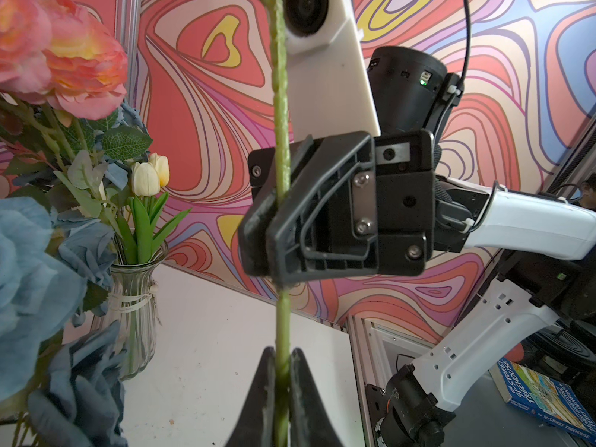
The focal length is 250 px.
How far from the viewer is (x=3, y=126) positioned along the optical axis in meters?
0.15

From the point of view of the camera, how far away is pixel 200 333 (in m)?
0.51

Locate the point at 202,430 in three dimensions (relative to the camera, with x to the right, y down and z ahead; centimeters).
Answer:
(-14.6, 29.5, 37.5)

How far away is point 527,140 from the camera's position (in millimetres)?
572

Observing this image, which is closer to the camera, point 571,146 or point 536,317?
point 536,317

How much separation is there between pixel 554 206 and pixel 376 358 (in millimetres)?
481

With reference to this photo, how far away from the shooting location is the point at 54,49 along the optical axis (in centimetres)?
12.4

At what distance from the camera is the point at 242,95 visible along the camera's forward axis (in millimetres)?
574

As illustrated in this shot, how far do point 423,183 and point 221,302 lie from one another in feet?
1.89

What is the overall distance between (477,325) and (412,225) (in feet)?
1.17

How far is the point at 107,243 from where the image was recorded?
0.573 ft

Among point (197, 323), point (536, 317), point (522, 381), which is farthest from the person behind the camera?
point (522, 381)

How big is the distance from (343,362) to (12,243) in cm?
61.8

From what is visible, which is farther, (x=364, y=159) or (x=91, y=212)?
(x=91, y=212)

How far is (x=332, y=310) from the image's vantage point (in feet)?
2.46

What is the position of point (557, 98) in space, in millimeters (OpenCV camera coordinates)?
(526, -240, 543)

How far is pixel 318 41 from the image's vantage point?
0.13m
